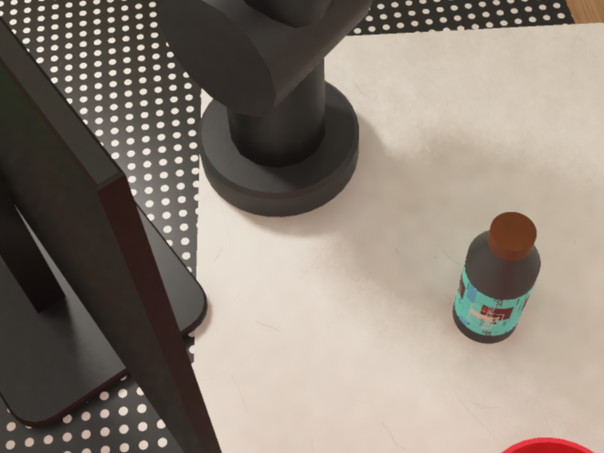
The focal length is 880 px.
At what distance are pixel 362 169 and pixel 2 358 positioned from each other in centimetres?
33.0

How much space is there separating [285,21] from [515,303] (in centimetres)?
25.0

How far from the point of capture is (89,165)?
0.211 m

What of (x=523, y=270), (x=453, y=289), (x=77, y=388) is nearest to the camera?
(x=523, y=270)

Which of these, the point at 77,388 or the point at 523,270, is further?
the point at 77,388

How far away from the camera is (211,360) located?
0.672 meters

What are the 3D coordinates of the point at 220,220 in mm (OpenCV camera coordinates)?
(-68, -5, 736)

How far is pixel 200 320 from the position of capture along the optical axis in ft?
2.234

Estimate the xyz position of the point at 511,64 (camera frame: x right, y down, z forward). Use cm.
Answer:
(19.3, -14.9, 81.5)

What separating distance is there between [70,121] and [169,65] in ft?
2.055

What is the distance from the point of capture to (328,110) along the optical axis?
74.9 centimetres

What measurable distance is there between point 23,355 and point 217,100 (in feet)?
0.801

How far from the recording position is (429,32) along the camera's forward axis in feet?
2.751

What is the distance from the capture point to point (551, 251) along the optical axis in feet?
2.338

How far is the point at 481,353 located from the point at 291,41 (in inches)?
10.85

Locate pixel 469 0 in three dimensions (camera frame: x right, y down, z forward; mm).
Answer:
(163, -220, 860)

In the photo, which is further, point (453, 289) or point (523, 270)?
point (453, 289)

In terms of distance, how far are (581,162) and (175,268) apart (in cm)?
35.4

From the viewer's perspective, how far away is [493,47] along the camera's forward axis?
2.710ft

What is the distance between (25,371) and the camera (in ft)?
2.166

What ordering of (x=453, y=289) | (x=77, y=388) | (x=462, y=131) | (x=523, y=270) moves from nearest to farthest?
(x=523, y=270)
(x=77, y=388)
(x=453, y=289)
(x=462, y=131)

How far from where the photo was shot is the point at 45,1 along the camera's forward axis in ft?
2.877
